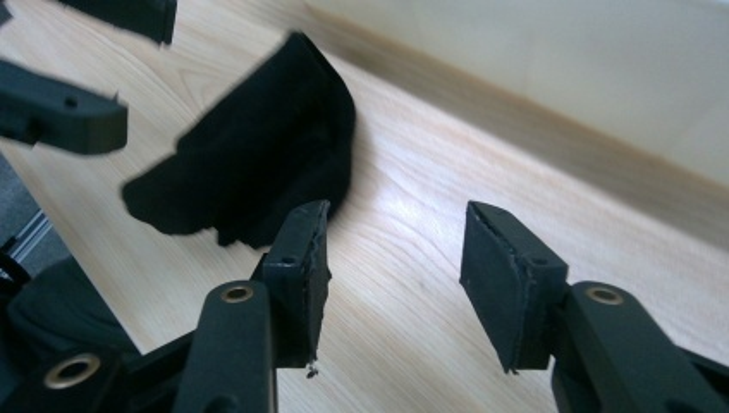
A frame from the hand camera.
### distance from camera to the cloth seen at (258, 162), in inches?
Maybe 7.5 inches.

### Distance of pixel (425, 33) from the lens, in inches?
About 6.9 inches.

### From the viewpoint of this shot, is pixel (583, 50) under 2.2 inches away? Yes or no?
No

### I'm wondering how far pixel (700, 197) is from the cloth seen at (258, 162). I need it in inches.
It comes to 7.4 inches.

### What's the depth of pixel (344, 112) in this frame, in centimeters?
About 19.7 centimeters.

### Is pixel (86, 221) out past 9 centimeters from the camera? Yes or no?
Yes

